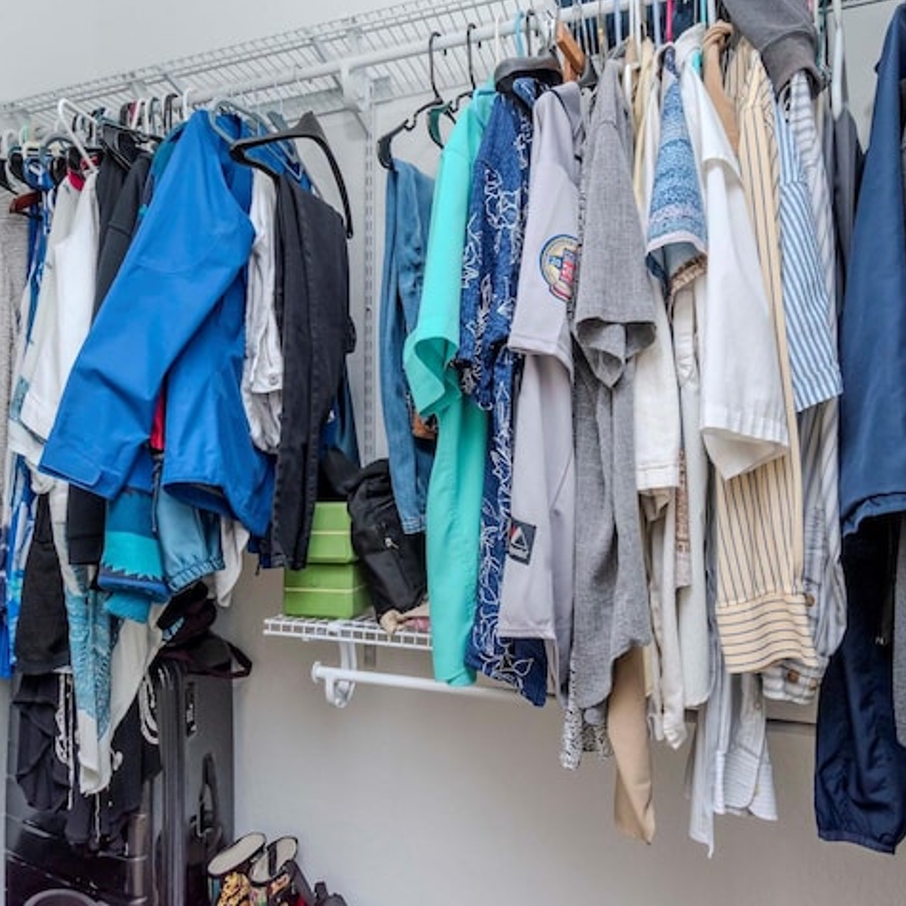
the jacket sleeve at pixel (147, 317) width across (centimetres): 15
real length of the jacket sleeve at pixel (147, 317) (centimetres): 60
